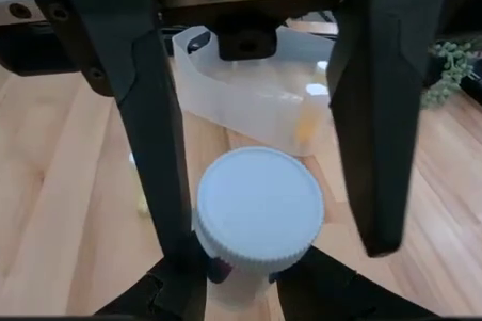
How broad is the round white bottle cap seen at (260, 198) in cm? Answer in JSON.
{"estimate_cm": 2.7}

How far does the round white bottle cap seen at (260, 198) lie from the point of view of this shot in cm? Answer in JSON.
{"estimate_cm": 7.6}

